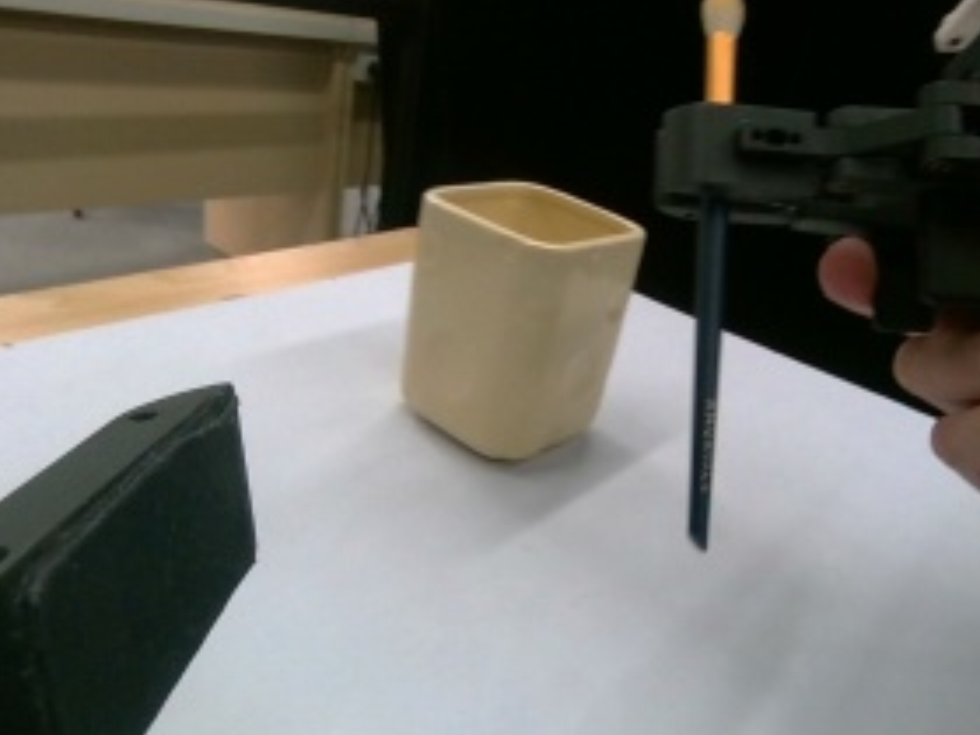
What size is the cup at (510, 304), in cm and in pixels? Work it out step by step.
True size ≈ 13.9 cm
Endpoints: (471, 449), (543, 186)
Apparent size = √((543 − 471)² + (449 − 186)²) = 273 px
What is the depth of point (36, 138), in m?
1.371
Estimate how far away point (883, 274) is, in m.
0.215
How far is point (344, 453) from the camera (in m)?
0.348
